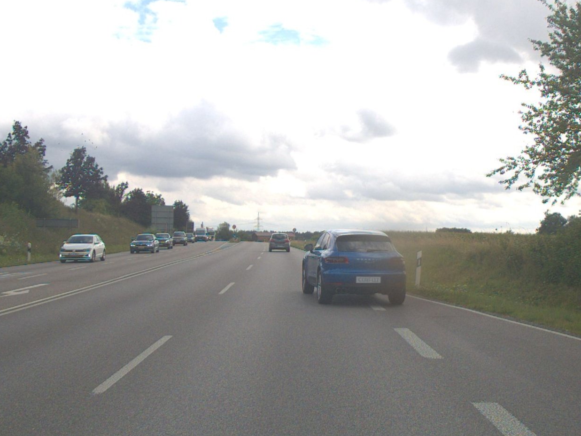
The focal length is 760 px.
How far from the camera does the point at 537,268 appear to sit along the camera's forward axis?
21140mm

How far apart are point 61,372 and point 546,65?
18.0 meters

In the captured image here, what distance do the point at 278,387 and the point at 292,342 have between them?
3.05 metres

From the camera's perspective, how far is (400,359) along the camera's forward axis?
9.21 metres

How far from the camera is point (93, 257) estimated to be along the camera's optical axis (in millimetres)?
40766

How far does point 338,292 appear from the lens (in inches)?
617

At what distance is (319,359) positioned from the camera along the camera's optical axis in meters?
9.20

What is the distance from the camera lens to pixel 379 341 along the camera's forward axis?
35.5 ft

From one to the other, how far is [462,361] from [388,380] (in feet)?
5.38

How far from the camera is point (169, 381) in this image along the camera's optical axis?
788 centimetres

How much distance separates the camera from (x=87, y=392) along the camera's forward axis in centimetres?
735

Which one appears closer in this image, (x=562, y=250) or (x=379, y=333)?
(x=379, y=333)

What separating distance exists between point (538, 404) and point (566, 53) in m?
18.0

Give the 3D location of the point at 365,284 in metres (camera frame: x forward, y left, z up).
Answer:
(15.49, -1.54, -1.31)

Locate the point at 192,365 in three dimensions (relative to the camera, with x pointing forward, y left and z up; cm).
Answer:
(871, 112, -161)

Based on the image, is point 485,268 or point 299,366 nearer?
point 299,366

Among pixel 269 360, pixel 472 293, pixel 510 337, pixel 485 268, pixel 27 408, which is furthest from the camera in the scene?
pixel 485 268

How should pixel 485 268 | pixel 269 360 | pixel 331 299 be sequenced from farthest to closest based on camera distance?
pixel 485 268 → pixel 331 299 → pixel 269 360

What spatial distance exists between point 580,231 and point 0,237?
33.7 metres

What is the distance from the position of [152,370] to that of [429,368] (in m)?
3.11

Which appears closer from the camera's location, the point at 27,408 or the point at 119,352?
the point at 27,408

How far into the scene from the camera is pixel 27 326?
12626mm

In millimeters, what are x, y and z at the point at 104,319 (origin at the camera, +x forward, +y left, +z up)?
(13739, 3350, -1736)
